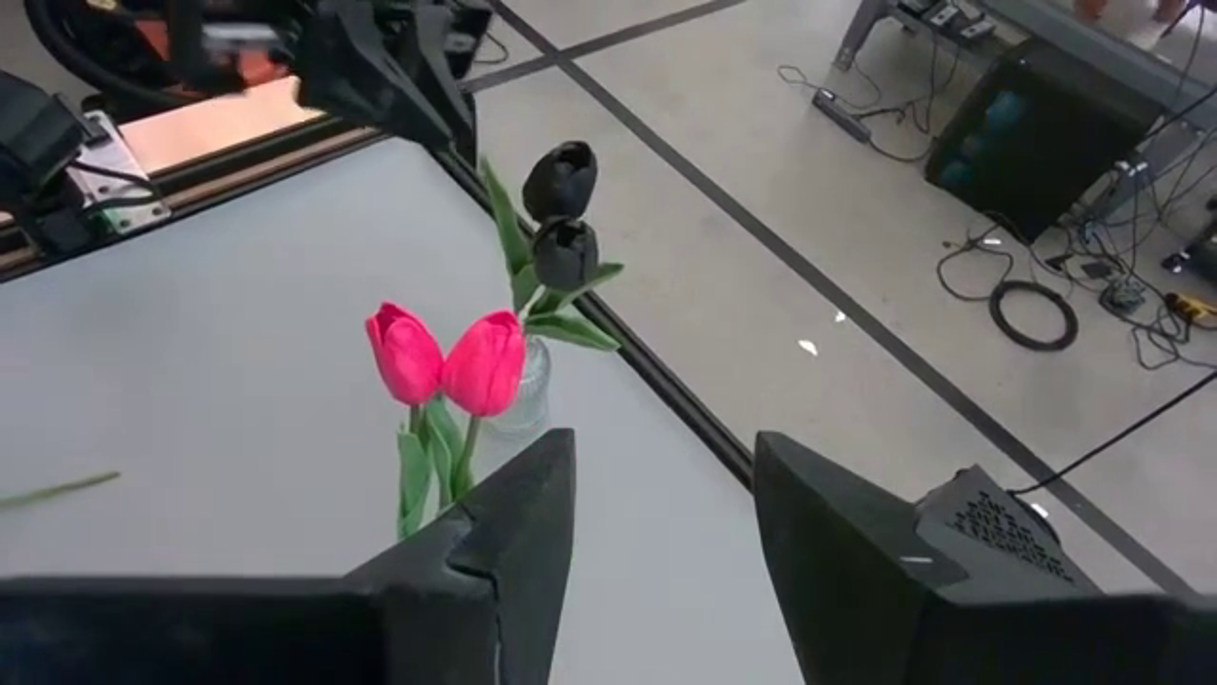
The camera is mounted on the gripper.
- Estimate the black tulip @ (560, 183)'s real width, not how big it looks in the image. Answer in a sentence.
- The black tulip @ (560, 183) has a width of 3.6 centimetres.
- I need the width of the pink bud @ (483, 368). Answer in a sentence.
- The true width of the pink bud @ (483, 368) is 3.3 centimetres.
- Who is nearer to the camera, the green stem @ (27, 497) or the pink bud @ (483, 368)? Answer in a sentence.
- Checking the green stem @ (27, 497) against the pink bud @ (483, 368), the one with less depth is the pink bud.
